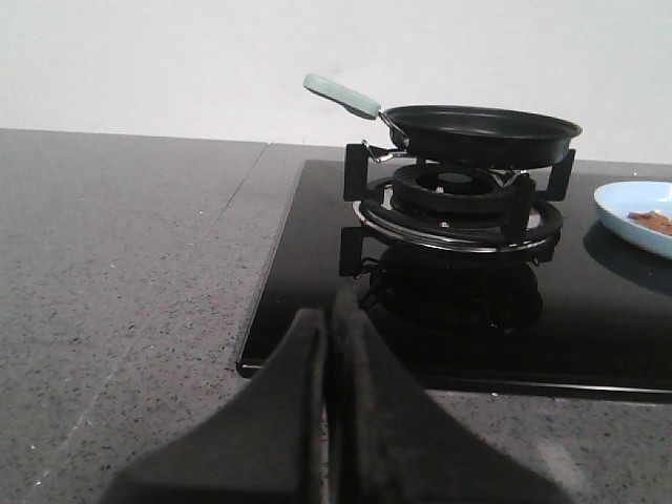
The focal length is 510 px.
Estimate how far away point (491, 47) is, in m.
0.681
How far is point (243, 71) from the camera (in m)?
0.703
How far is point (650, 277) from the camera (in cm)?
37.5
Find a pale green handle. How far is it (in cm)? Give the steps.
Pixel: (341, 95)
Edges: (304, 77), (378, 114)
Size in pixels = sqrt((378 - 304)**2 + (114 - 77)**2) = 83 px
Physical size ~ 6.4 cm
Depth = focal length * physical size / size in pixels = 510 * 6.4 / 83 = 39.3 cm
